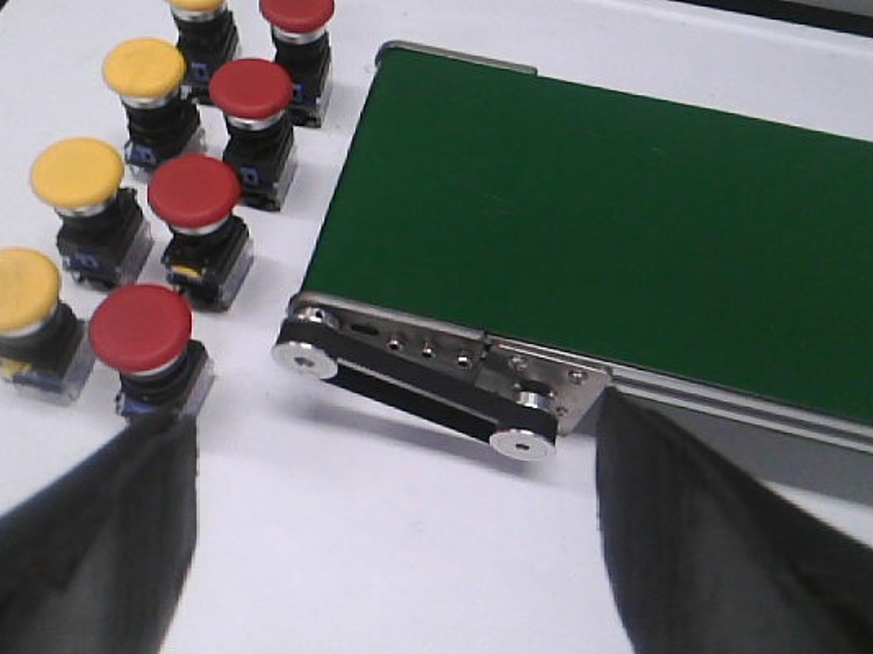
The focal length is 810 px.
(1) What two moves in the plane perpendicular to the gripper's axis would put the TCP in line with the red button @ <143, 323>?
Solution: Left 3.7 in, down 2.1 in.
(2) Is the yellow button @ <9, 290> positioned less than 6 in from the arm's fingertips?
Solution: no
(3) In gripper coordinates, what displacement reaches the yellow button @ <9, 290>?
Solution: Left 5.8 in, down 1.7 in, forward 7.7 in.
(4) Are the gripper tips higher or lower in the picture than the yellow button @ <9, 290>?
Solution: Lower.
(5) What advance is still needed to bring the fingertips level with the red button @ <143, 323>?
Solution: About 7.4 in.
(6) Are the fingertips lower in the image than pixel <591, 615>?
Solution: No.
